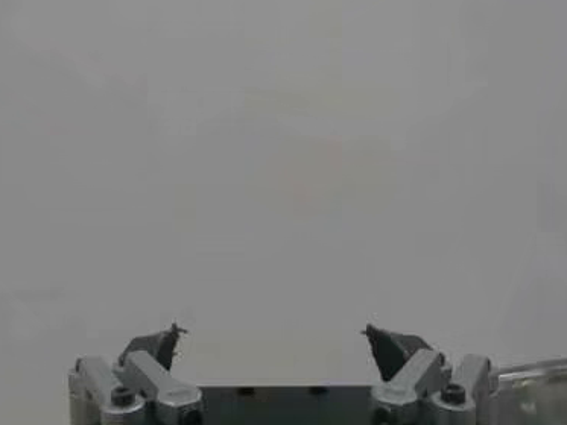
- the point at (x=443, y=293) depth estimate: 19.9 inches
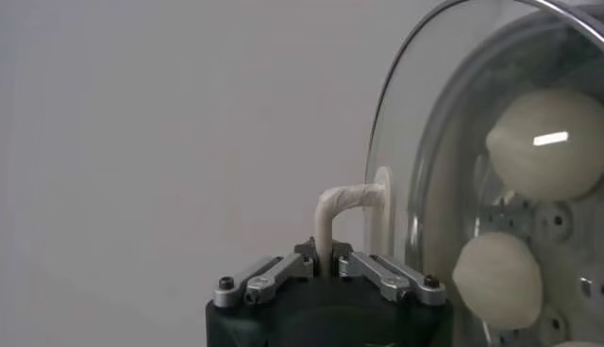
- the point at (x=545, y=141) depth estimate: 7.4 inches
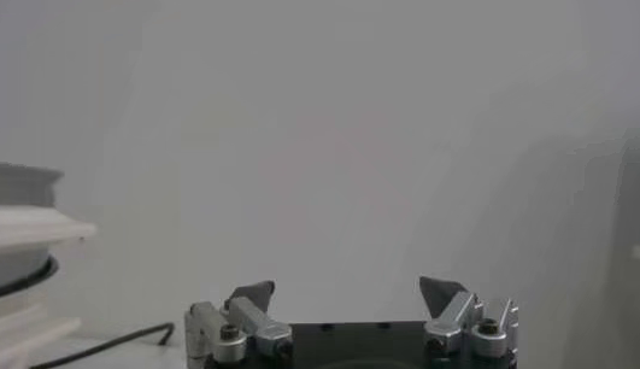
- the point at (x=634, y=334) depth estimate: 24.1 inches
